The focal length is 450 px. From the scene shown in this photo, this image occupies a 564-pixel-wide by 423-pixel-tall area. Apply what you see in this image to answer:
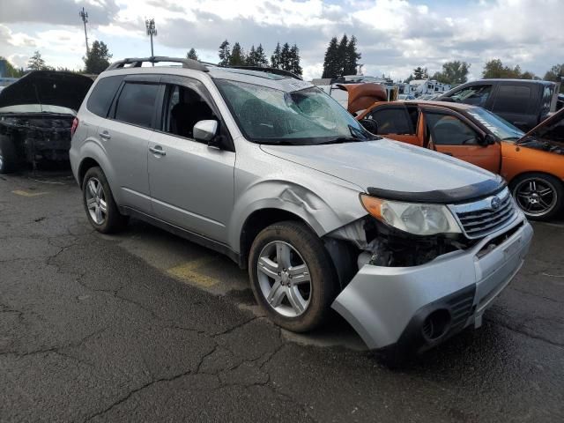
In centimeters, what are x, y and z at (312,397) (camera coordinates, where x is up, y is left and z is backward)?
(-103, -17, -250)

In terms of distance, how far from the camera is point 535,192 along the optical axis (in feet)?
20.5

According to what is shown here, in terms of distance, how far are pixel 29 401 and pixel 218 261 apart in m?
2.27

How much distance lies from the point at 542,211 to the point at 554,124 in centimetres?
118

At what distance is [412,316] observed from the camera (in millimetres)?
2400

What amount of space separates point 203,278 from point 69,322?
1183mm

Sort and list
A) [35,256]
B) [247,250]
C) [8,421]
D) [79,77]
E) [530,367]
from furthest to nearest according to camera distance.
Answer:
[79,77]
[35,256]
[247,250]
[530,367]
[8,421]

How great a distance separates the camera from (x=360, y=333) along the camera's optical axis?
262cm

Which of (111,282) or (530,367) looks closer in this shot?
(530,367)

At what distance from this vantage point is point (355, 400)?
2.49 metres

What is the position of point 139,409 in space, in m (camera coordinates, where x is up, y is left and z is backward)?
(-1.04, 0.75, -2.39)

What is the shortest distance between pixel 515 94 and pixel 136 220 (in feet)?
26.2

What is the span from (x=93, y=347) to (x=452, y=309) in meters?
2.23

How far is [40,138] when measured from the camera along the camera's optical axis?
814 cm

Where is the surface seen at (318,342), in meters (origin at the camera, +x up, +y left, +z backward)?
(-0.88, -0.25, -3.05)

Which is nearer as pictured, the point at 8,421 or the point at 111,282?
the point at 8,421

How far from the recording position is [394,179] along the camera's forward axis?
9.30 ft

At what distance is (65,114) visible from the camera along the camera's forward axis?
353 inches

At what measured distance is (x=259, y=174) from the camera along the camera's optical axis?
3213 mm

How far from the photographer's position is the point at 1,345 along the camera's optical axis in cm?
295

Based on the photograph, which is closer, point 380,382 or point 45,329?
point 380,382

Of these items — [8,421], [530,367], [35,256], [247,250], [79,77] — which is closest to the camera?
[8,421]

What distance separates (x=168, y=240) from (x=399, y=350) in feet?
10.8
